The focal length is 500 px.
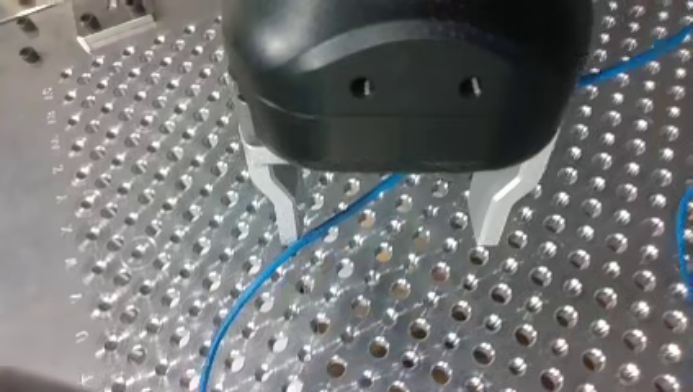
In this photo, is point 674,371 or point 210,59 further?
point 210,59

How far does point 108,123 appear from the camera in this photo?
0.945 ft

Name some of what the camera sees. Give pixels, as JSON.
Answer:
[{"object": "cable", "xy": [322, 229]}]

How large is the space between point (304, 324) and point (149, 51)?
20.4cm

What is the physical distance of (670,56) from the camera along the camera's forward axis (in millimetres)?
279

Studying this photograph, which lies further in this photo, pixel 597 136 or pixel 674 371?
pixel 597 136

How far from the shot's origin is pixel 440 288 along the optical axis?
0.749 ft

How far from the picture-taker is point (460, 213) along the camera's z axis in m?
0.245

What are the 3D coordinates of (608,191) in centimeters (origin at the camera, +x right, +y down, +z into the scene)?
(12.5, -1.0, 24.4)

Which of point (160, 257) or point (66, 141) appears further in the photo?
point (66, 141)

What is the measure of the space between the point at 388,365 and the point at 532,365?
0.060 metres

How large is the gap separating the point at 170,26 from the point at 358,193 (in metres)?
0.176

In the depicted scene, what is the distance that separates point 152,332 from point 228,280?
4.0 centimetres

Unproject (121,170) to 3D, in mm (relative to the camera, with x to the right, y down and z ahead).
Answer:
(-126, -22, 272)

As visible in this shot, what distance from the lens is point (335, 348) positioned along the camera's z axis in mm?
220

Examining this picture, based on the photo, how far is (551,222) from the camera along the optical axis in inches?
9.38

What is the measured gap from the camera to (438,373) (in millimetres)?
212

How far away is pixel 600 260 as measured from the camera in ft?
0.747
